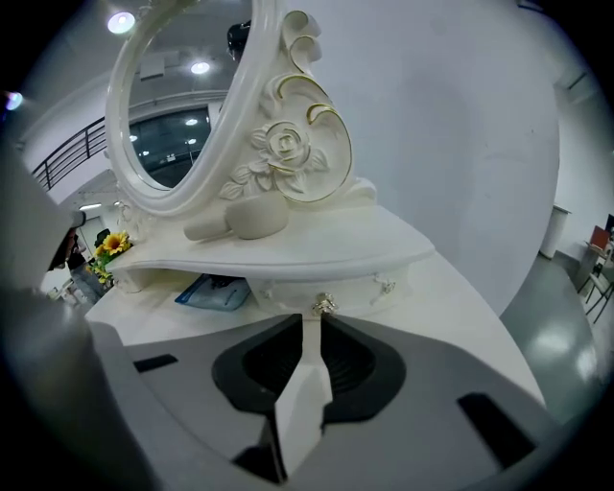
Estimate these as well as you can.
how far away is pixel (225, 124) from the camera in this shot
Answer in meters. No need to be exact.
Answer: 0.16 meters
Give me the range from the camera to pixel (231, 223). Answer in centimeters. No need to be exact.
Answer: 16 centimeters
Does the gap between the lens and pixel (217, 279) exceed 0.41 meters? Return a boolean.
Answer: false
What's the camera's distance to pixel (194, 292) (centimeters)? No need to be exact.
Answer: 22 centimeters
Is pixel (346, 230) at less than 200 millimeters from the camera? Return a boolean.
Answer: true
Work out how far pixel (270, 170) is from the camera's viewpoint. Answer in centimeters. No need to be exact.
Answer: 19 centimeters
